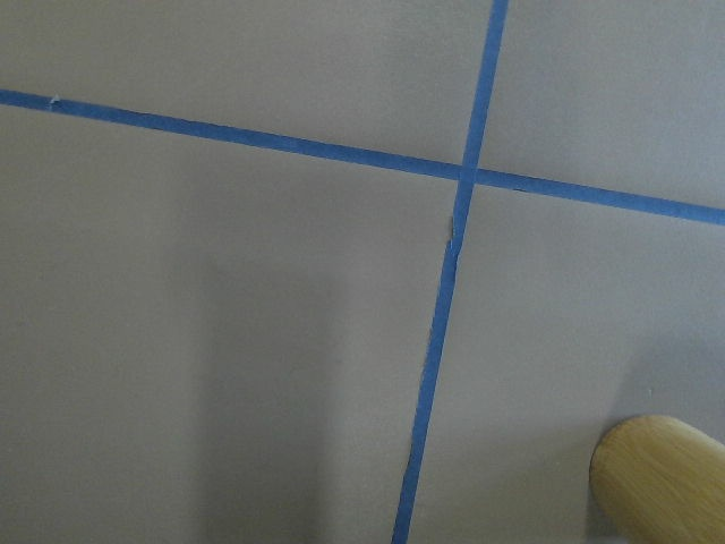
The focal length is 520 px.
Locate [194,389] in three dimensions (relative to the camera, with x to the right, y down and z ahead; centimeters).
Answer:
(-11.7, 8.2, 36.0)

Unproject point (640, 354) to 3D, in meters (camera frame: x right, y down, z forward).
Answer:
(0.183, 0.055, 0.345)

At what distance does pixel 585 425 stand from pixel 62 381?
1.175ft

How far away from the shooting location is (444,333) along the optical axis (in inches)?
13.82

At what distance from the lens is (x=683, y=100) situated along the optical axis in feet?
1.111

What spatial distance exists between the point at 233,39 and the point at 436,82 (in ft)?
0.455

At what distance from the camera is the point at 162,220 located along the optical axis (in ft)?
1.172

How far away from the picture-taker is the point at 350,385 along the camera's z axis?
0.355 meters

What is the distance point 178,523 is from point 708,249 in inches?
15.82

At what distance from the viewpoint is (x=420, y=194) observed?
34.9 cm

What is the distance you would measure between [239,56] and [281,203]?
102 mm

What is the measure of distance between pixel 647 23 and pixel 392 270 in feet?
0.754

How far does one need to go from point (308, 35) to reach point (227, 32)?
0.181 feet

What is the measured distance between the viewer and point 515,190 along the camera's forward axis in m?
0.346

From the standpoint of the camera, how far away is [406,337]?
0.352 metres

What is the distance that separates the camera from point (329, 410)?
0.356 m

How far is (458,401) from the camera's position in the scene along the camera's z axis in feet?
1.155

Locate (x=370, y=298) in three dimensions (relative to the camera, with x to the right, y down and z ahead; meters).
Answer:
(0.005, 0.019, 0.352)
